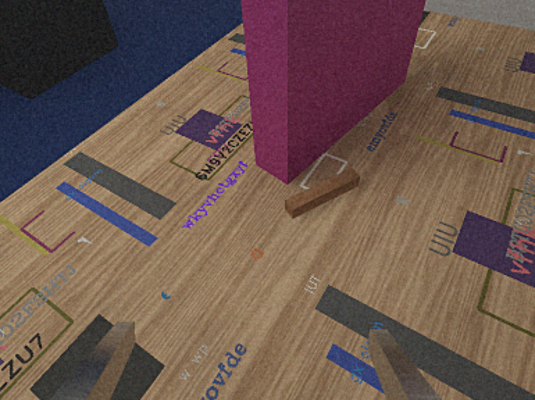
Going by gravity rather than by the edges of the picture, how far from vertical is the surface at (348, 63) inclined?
0°

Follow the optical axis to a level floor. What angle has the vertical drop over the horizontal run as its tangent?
51°

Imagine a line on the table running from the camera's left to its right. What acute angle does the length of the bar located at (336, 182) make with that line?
30°

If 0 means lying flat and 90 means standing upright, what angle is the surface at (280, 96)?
90°

